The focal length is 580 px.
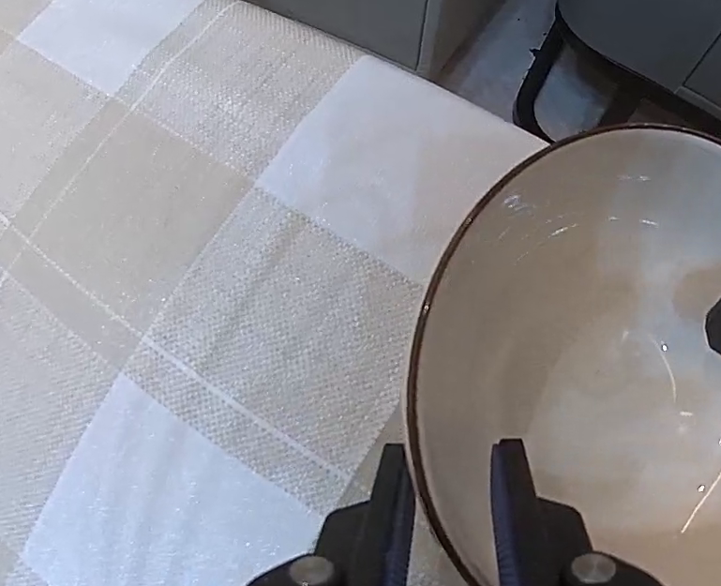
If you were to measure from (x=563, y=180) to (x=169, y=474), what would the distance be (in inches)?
5.32

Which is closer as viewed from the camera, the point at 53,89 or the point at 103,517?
the point at 103,517

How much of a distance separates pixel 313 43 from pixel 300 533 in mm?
167

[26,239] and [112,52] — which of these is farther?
[112,52]

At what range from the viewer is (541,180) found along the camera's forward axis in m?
0.123

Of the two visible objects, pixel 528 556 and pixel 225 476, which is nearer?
pixel 528 556

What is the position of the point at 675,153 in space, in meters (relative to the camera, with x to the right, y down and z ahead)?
(0.075, -0.035, 0.122)

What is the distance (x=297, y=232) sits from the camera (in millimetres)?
180

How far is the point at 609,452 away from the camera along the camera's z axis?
0.491 feet

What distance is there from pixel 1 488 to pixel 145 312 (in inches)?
3.15

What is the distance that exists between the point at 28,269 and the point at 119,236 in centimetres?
3.8

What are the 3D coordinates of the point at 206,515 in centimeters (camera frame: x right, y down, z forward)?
(-4.7, 6.3, 15.5)

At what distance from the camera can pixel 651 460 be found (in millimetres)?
144

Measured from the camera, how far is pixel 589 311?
148 mm

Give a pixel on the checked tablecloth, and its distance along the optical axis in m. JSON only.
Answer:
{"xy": [85, 213], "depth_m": 0.184}

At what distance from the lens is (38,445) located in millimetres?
161

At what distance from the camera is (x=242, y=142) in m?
0.190

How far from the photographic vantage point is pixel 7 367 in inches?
6.64
